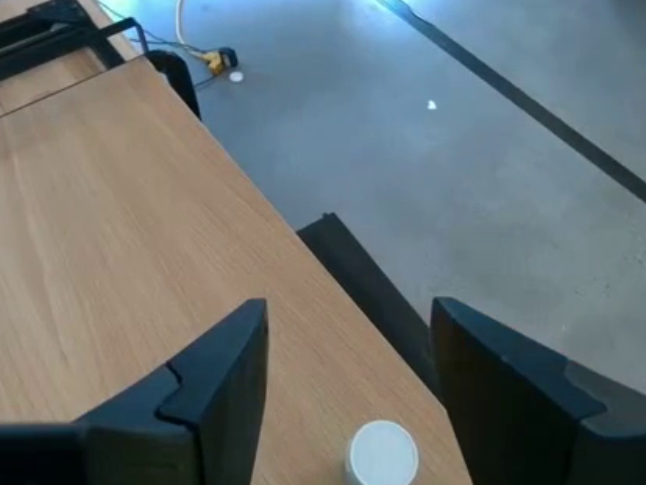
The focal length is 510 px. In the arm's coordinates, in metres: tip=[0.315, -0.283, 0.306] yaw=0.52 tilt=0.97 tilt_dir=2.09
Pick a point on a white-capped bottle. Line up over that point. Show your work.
White-capped bottle: pixel (383, 457)
Where the gripper would land: (326, 465)
Error right in the image ≈ 0.018 m
Error up in the image ≈ -0.008 m
Image right, in the arm's axes = (cos(yaw), sin(yaw)) = (cos(0.52), sin(0.52)) = (0.868, 0.497)
Image up, in the arm's axes = (-sin(yaw), cos(yaw)) = (-0.497, 0.868)
Move = error right × image right + error up × image up = 0.018 × (0.868, 0.497) + (-0.008) × (-0.497, 0.868) = (0.020, 0.002) m
New position = tip + move = (0.315, -0.283) + (0.020, 0.002) = (0.335, -0.281) m
Length of the move = √(0.020² + 0.002²) = 0.02010 m
Already lined up (within 0.02 m)? 0.02010 ≥ 0.02, so no
